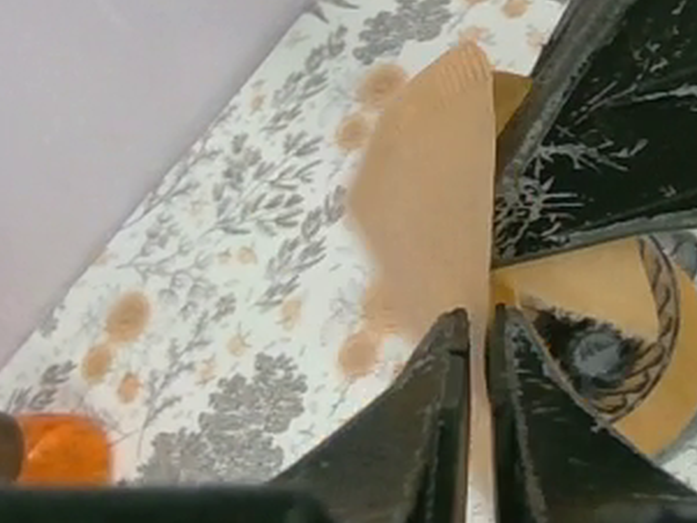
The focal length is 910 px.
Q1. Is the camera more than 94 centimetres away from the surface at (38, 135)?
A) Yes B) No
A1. B

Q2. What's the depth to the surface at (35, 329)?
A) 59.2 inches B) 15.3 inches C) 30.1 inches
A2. C

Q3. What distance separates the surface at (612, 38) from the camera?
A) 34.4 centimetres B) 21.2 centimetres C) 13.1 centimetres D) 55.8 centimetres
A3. C

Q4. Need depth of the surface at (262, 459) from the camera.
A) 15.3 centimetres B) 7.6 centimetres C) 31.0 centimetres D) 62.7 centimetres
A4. D

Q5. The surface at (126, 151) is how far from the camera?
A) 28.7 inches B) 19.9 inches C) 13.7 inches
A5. A

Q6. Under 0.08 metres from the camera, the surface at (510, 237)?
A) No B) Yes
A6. A

